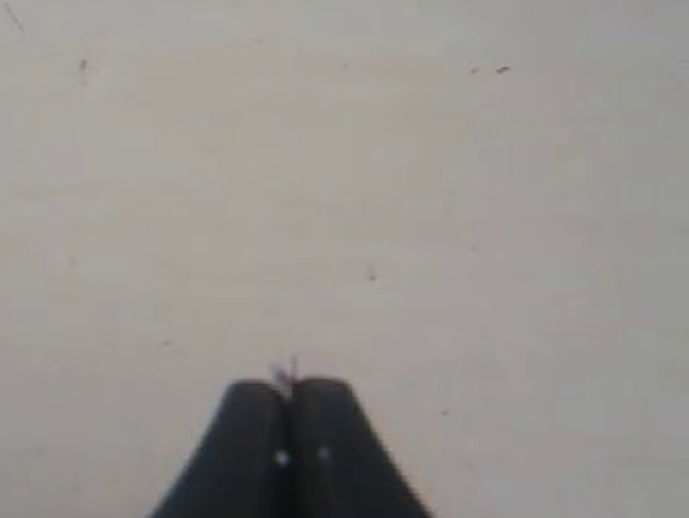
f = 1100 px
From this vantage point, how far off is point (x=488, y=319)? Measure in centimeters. 39.2
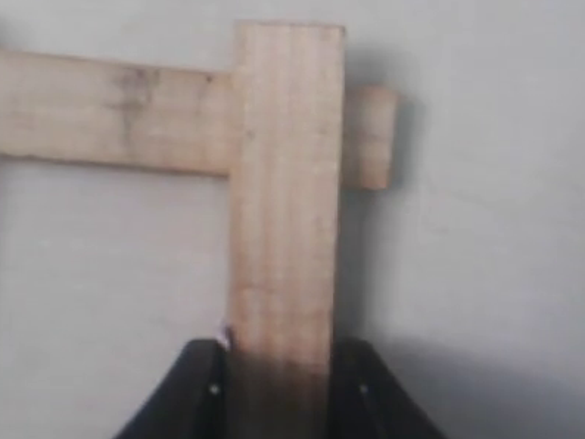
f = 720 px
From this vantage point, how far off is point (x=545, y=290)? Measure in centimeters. 12.5
